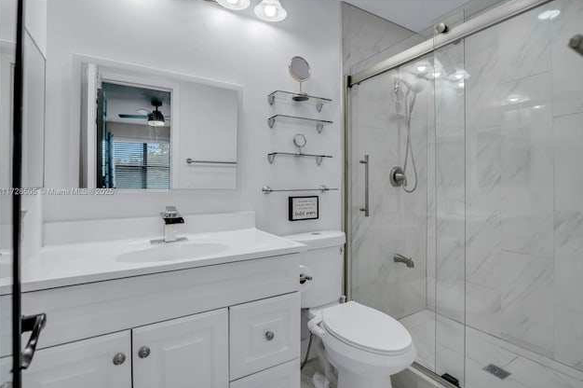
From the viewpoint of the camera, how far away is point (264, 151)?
1741 millimetres

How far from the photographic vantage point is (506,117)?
1.58 metres

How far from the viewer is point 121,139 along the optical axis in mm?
1333

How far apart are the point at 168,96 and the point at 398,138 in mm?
1446

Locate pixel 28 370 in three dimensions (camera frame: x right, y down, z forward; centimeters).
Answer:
(-70, 47, 78)

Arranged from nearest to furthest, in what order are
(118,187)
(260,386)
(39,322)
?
(39,322) < (260,386) < (118,187)

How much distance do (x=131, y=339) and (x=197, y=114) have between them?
1.07 m

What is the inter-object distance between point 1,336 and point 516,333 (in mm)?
2246

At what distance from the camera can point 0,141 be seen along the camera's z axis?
463 millimetres

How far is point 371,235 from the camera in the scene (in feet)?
6.77

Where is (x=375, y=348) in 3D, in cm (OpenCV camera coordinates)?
(35, 63, 120)

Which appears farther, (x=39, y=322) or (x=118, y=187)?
(x=118, y=187)

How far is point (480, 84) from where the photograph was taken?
5.34 feet

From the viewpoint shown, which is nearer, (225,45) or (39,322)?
(39,322)

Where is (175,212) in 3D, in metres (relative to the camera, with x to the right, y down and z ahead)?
(-0.54, 0.08, 1.37)

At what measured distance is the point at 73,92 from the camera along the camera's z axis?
49.4 inches

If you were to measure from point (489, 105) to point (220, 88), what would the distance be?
1499 mm

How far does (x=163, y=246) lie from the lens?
129cm

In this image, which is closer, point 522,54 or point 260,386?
point 260,386

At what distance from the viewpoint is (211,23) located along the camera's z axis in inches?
61.5

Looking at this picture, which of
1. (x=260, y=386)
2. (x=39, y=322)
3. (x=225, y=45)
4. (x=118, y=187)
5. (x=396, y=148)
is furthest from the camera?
(x=396, y=148)

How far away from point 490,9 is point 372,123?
0.85m

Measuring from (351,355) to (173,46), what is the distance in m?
1.69
